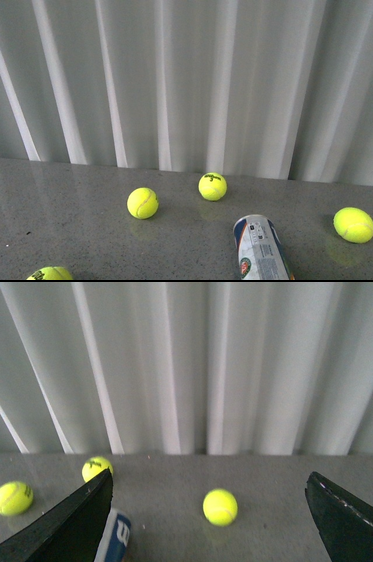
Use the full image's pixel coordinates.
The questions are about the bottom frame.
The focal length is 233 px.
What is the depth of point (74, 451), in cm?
67.5
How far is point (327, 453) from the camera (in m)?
0.66
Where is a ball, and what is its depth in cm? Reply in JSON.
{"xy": [220, 505], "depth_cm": 44.0}
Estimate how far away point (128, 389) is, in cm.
58.4
